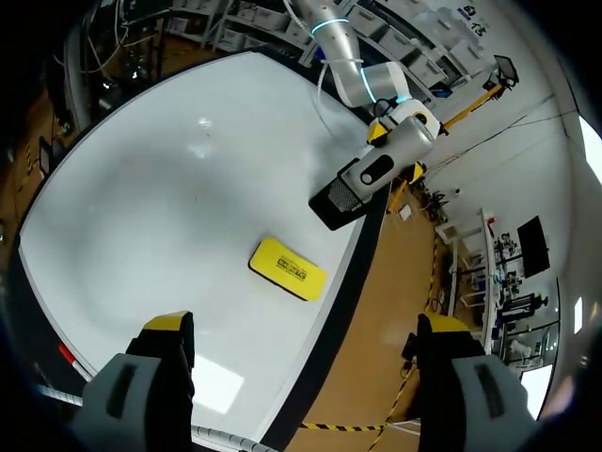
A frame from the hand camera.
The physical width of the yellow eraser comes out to 5cm.
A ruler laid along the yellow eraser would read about 11cm.
